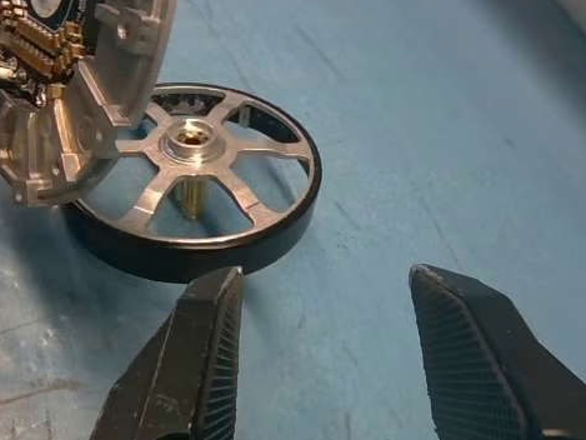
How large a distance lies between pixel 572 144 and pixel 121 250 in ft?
1.04

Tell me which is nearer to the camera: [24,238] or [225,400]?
[225,400]

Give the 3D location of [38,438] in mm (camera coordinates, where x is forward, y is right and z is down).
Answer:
(124, -67, 58)

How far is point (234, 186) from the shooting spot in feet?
0.49

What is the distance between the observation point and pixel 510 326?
0.07m

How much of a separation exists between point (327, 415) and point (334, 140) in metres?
0.13

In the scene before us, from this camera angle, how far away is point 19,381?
129mm

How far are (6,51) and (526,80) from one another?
0.34 m

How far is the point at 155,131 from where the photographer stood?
0.16 metres

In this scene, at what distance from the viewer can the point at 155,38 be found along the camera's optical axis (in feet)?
0.28

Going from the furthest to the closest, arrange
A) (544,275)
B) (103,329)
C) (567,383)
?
(544,275)
(103,329)
(567,383)

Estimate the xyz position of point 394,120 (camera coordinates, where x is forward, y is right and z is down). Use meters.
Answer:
(0.274, 0.056, -0.055)

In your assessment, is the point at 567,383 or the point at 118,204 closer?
the point at 567,383

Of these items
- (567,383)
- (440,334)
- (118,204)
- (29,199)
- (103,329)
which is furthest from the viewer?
(118,204)

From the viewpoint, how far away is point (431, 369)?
9.0cm

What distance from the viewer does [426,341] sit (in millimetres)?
93

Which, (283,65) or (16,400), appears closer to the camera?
(16,400)

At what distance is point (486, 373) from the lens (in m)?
0.07

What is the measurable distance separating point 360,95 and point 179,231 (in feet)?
0.48

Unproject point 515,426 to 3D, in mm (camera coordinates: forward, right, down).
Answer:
(61, 28, 26)

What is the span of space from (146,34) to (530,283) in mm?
225

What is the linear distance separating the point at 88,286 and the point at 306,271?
0.264ft

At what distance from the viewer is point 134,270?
0.464ft
